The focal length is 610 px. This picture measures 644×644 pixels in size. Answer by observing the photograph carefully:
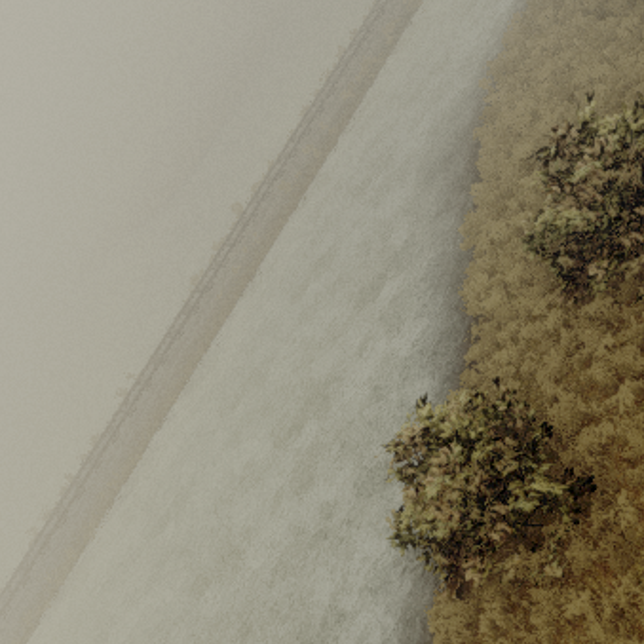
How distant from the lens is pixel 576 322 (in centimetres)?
1132

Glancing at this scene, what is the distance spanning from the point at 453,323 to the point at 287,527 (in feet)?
22.5

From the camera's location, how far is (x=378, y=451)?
14.7 meters

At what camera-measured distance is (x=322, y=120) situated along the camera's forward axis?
3244cm

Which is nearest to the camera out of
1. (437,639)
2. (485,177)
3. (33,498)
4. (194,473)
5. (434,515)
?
(434,515)

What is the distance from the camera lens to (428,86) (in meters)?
25.5

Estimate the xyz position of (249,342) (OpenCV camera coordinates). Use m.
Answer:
(-2.95, 0.88, 25.19)

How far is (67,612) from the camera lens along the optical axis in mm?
24524

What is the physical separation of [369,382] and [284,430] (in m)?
3.83

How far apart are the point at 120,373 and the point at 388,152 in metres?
23.4

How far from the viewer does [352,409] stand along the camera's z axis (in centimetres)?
1665

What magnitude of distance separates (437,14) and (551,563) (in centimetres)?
2829

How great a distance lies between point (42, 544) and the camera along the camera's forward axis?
90.6ft

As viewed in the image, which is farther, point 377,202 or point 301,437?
point 377,202

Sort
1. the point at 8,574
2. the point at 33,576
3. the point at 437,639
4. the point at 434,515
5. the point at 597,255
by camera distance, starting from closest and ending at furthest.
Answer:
the point at 434,515, the point at 437,639, the point at 597,255, the point at 33,576, the point at 8,574

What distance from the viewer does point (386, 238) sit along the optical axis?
2067cm

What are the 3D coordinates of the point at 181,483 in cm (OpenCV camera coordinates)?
(-523, 606, 2282)

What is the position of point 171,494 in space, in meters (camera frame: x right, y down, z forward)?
(-5.61, 6.52, 22.91)

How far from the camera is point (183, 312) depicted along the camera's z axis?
31751 mm

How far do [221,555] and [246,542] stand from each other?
3.93ft

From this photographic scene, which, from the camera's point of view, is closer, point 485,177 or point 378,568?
point 378,568

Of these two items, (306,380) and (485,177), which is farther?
(306,380)
